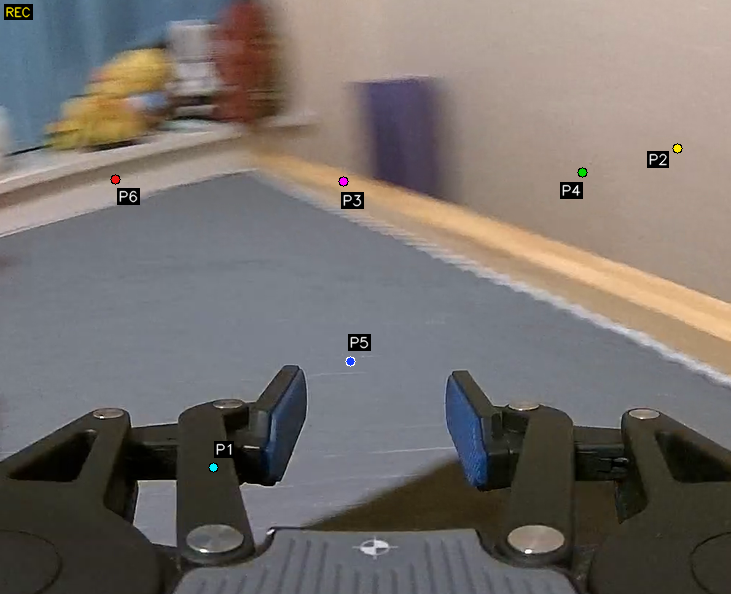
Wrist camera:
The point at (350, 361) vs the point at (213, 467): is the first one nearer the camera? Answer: No
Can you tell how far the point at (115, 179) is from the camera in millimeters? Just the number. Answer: 1343
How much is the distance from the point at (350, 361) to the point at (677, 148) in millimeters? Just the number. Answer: 683
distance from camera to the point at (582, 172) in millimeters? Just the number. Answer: 1014
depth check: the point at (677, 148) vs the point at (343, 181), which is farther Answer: point at (343, 181)
